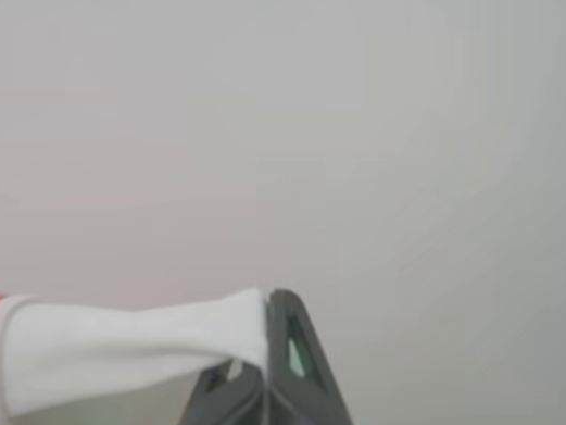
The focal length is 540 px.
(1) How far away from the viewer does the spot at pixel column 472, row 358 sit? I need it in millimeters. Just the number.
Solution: 424
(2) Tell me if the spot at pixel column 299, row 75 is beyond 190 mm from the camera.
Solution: Yes.
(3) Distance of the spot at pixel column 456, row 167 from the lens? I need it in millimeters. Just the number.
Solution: 368
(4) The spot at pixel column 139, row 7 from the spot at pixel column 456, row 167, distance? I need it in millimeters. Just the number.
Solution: 234
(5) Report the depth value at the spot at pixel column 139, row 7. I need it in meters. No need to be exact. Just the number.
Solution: 0.34
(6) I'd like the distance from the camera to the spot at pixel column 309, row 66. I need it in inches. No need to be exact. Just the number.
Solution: 14
